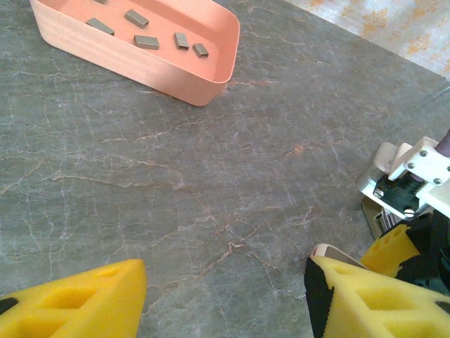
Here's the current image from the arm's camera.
**Estimate how much forward motion is left before the fingertips come level with the tray at pixel (140, 67).**
0.195 m

**left or right of the gripper, the tray at pixel (140, 67)?**
left

**Up or down in my own frame, to aim at the tray at pixel (140, 67)?**
up

